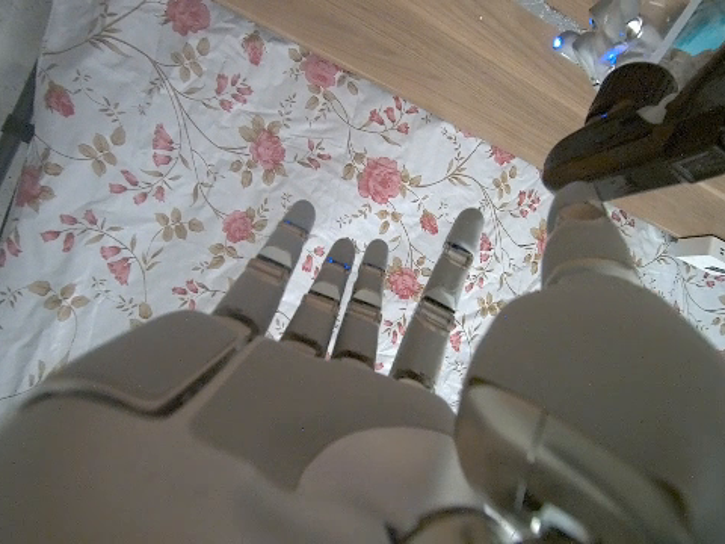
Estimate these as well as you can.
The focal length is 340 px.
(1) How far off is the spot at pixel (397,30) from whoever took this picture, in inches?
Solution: roughly 18.3 in
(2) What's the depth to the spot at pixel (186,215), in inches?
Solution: roughly 21.3 in
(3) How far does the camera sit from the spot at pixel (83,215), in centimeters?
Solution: roughly 49.5 cm
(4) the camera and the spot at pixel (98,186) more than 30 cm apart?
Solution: yes
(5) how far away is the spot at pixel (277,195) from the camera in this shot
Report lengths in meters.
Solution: roughly 0.569 m
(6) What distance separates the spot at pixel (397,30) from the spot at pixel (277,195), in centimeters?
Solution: roughly 28.6 cm
